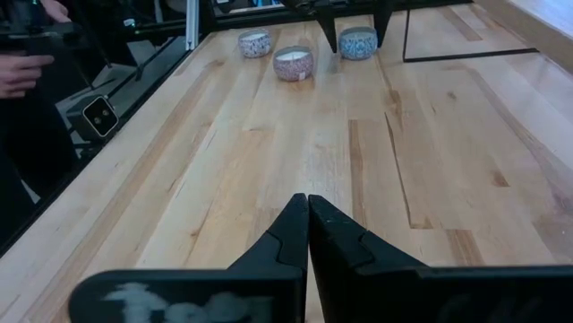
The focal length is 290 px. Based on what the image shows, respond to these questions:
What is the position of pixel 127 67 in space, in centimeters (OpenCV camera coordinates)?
(-167.6, -98.7, 308.6)

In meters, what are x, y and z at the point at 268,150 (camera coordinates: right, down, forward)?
(-0.019, -0.012, 0.331)

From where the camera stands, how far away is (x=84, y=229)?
0.924 feet

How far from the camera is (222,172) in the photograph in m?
0.32

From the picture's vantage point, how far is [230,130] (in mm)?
374

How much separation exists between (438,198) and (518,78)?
246 mm

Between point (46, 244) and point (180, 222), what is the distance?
132mm

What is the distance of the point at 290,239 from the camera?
0.07m

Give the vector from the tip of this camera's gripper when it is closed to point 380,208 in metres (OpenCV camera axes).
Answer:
(0.071, 0.023, 0.139)

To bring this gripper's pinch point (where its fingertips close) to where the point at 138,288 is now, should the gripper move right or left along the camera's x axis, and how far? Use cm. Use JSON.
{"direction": "left", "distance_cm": 2.7}

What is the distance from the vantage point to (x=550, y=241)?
0.671 ft

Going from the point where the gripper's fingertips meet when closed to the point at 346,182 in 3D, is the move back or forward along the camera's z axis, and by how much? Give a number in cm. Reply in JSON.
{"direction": "forward", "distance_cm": 16.8}

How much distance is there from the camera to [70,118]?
1.188ft

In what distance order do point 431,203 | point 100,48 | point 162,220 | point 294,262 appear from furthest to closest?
point 100,48
point 162,220
point 431,203
point 294,262

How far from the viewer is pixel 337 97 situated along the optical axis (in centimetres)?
39.6

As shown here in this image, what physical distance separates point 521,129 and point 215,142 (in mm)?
334

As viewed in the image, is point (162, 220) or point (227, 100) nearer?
point (162, 220)

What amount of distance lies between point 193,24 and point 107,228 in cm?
53.0

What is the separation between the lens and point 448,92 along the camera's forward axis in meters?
0.36

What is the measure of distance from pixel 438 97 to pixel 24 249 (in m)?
0.47

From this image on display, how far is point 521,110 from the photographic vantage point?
31.8cm

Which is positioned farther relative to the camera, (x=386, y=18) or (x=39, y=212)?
(x=386, y=18)

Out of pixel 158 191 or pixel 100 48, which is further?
pixel 100 48

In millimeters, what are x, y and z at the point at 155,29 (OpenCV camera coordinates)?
(-334, -339, 748)

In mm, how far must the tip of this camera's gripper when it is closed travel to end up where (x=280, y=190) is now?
174

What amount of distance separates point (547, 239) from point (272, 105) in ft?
1.03

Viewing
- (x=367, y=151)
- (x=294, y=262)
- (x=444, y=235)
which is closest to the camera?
(x=294, y=262)
